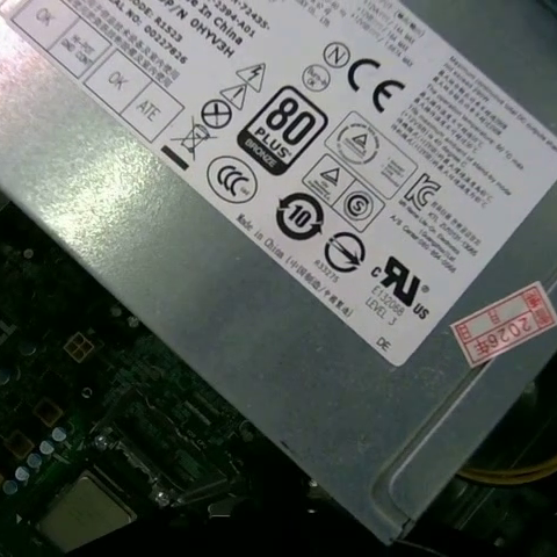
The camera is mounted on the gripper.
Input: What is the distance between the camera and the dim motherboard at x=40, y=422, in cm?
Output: 19.8 centimeters
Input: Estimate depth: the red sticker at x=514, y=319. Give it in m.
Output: 0.067 meters
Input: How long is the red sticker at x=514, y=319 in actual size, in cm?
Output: 1.5 centimeters
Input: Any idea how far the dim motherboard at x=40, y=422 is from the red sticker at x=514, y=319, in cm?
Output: 19.2 centimeters
